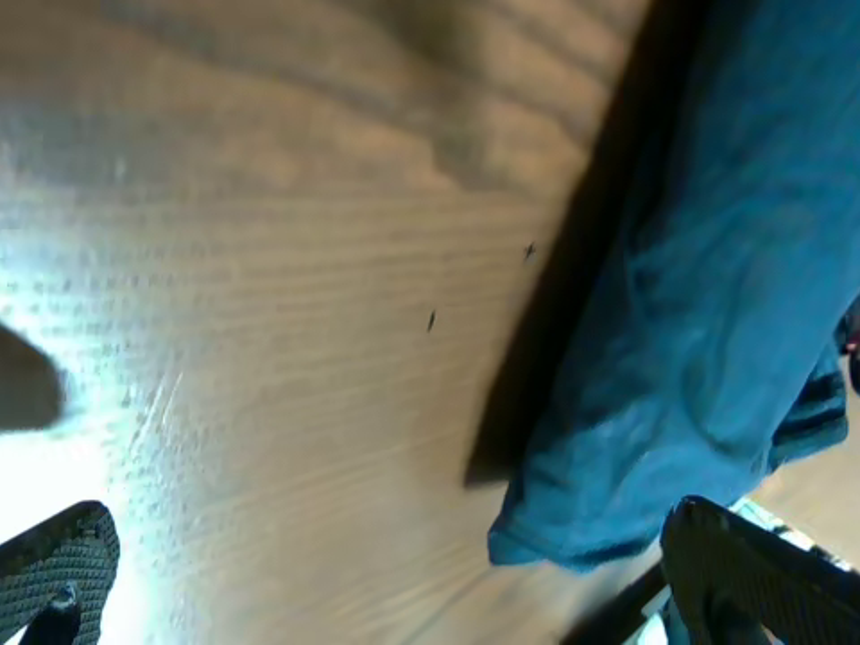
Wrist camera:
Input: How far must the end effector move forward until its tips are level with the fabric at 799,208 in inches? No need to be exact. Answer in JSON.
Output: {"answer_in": 3}
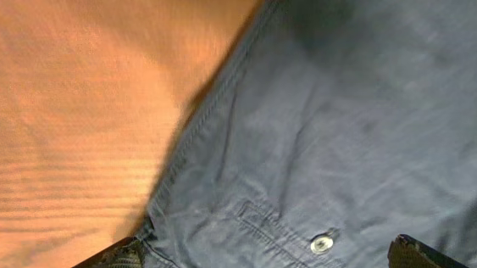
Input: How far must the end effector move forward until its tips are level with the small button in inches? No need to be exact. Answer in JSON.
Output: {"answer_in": 4}
